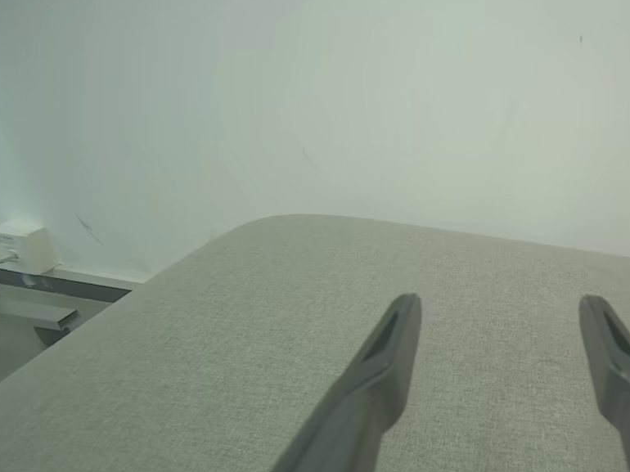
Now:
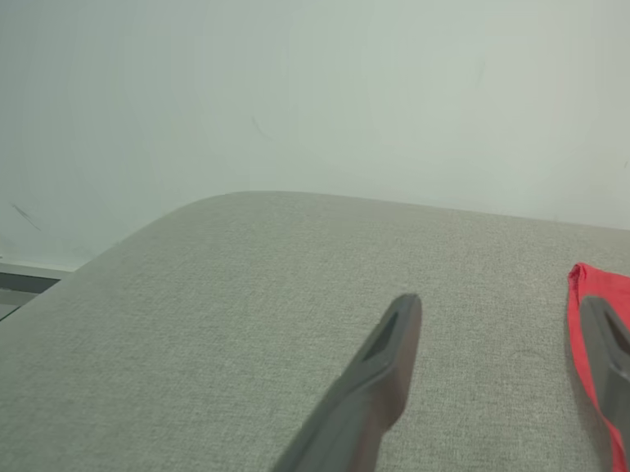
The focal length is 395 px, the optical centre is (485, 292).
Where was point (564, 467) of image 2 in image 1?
[581, 458]
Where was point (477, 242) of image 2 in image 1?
[504, 266]
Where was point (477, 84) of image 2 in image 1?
[506, 123]
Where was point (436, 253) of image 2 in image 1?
[468, 275]
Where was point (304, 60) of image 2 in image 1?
[352, 98]
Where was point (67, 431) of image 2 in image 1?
[165, 409]
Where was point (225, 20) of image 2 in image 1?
[284, 62]
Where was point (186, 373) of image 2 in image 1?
[262, 367]
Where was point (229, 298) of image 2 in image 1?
[293, 306]
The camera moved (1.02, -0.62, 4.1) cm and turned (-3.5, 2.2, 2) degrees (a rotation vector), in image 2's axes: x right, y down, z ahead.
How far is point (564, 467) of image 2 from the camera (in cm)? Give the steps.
In image 1: (581, 458)
Lens distortion: small
Corrected for the turn = (581, 458) rotated by (3.5, -2.2, -2) degrees = (568, 426)
Shift in y = 426 − 467 = -41 px
Pixels from centre = 426 − 292 = 134 px
Depth = (focal length × move down − pixels from centre × move ahead) / shift = (395 × (-0.62) − 134 × 4.1) / (-41) = (-244.9 − 549.4) / (-41) = -794.3 / (-41) = 19.4 cm
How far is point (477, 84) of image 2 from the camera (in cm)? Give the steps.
In image 1: (506, 123)
Lens distortion: small
Corrected for the turn = (506, 123) rotated by (3.5, -2.2, -2) degrees = (485, 93)
Shift in y = 93 − 84 = 9 px, too small to triangulate
Depth by eye ≈ 54.4 cm
